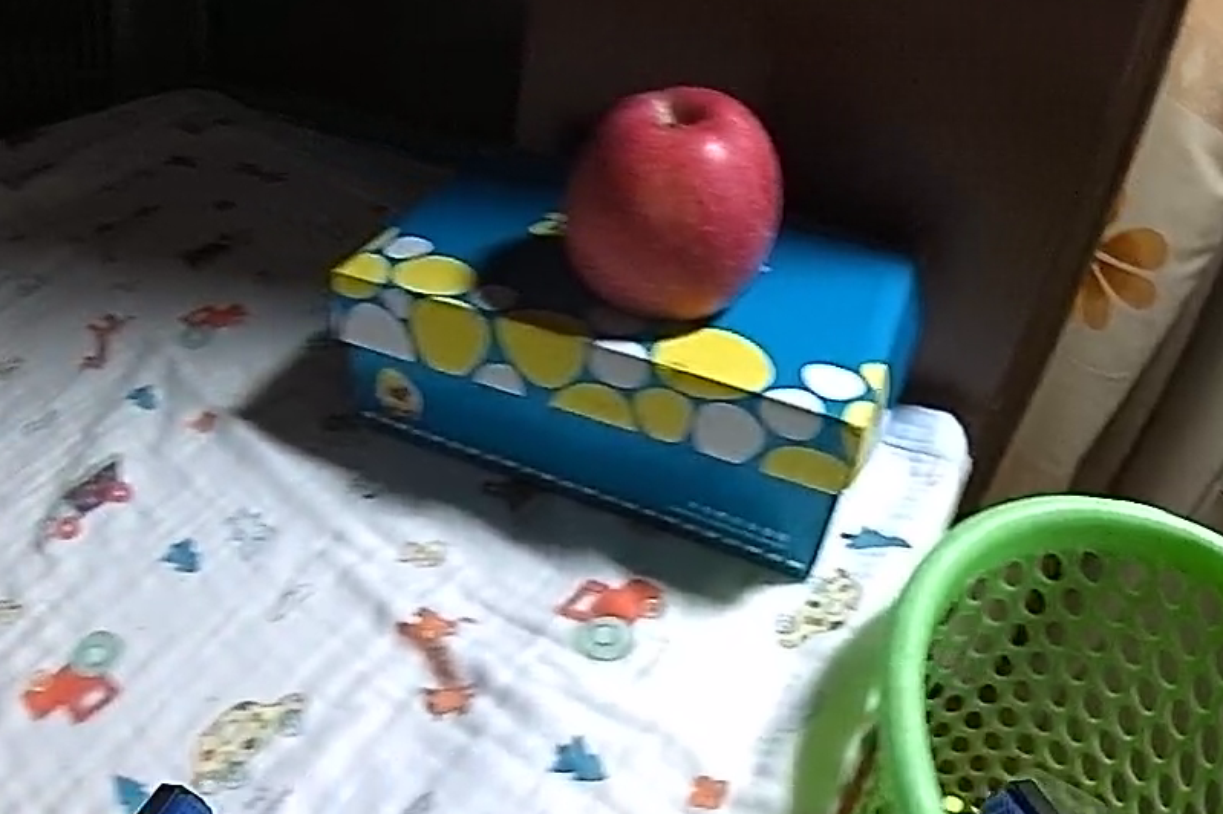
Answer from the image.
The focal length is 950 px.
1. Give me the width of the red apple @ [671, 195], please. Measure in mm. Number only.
80
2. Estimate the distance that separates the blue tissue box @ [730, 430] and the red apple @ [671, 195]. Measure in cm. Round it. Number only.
9
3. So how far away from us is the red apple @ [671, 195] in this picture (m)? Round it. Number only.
0.31
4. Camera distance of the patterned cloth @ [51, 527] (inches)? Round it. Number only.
14
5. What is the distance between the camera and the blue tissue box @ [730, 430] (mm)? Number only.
339
